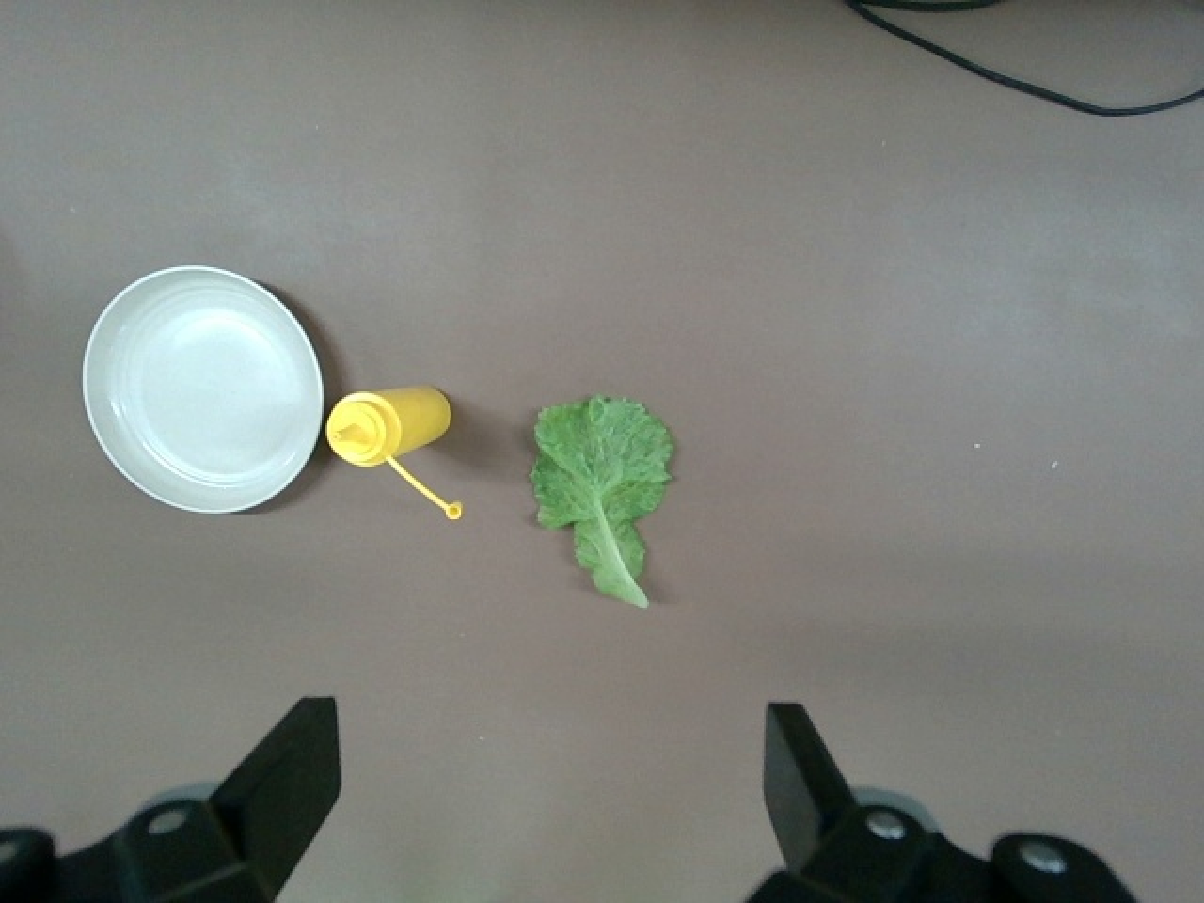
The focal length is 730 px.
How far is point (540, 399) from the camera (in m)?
0.600
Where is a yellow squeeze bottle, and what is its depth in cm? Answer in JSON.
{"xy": [373, 427], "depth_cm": 46.3}
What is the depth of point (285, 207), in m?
0.583
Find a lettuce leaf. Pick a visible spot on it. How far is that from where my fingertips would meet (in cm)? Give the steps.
Where the fingertips would meet: at (558, 720), depth ≈ 16.4 cm
Lettuce leaf: at (599, 475), depth ≈ 58.7 cm
Ahead = object depth − fingertip depth = 58.7 − 16.4 = 42.3 cm
Right of the fingertips ≈ 0.5 cm
Down from the fingertips ≈ -4.4 cm
Distance = √(ahead² + right² + down²) = √(42.3² + 0.5² + (-4.4)²) = 42.5 cm
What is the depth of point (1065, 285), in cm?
56.9
